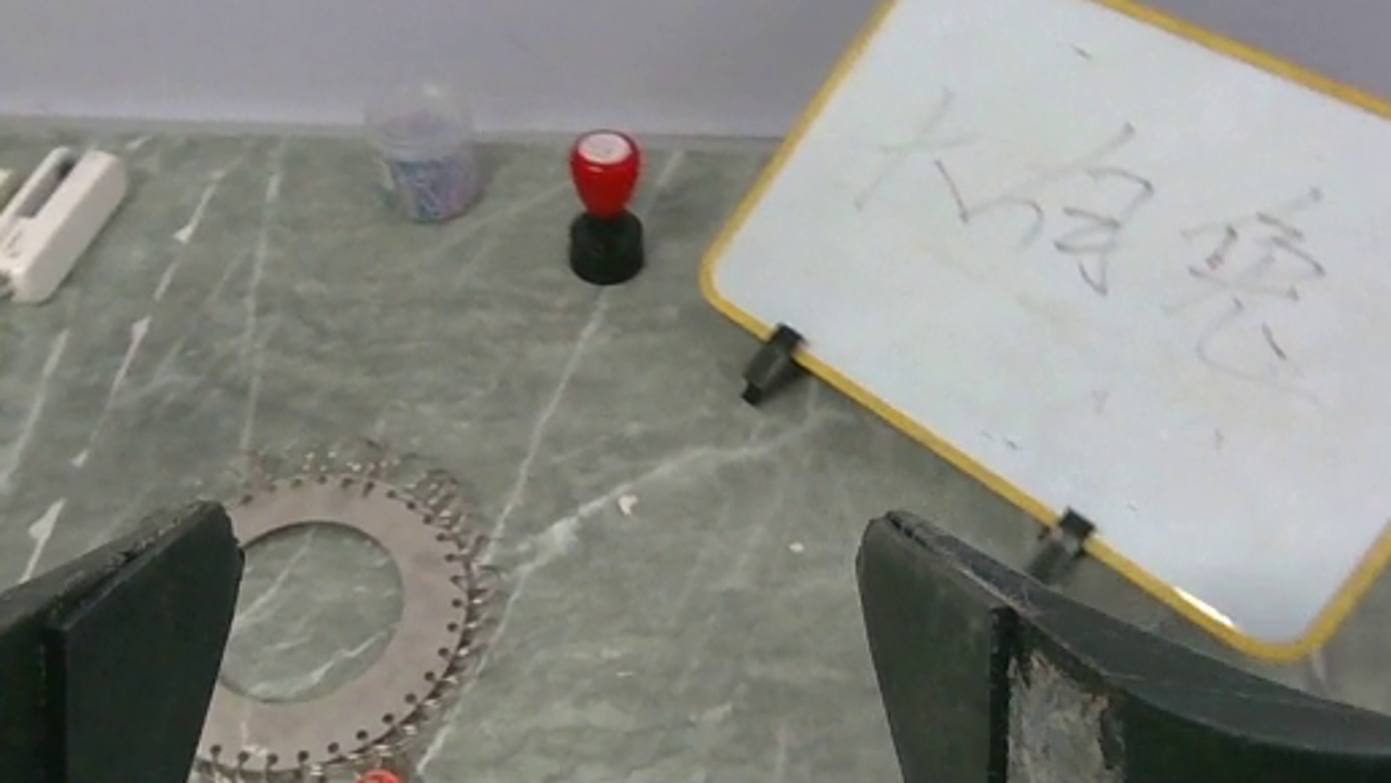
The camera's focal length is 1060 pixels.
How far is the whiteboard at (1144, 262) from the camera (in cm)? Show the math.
Physical size ≈ 21.0 cm
Endpoints: (997, 488), (1276, 63)
Size in pixels = √((1276 - 997)² + (488 - 63)²) = 508 px
Distance = focal length × physical size / size in pixels = 1060 × 21.0 / 508 = 43.8 cm
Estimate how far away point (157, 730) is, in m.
0.123
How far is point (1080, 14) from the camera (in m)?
0.470
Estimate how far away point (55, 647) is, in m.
0.100
